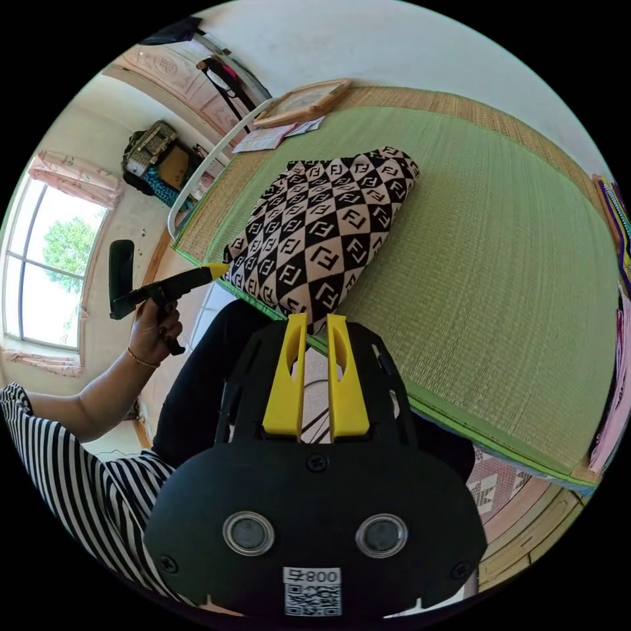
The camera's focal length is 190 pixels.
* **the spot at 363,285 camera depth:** 29.8 centimeters.
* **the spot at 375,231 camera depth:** 25.1 centimeters.
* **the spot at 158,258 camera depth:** 198.2 centimeters.
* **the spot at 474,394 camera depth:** 20.1 centimeters.
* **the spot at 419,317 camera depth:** 25.7 centimeters.
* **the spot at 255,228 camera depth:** 32.4 centimeters.
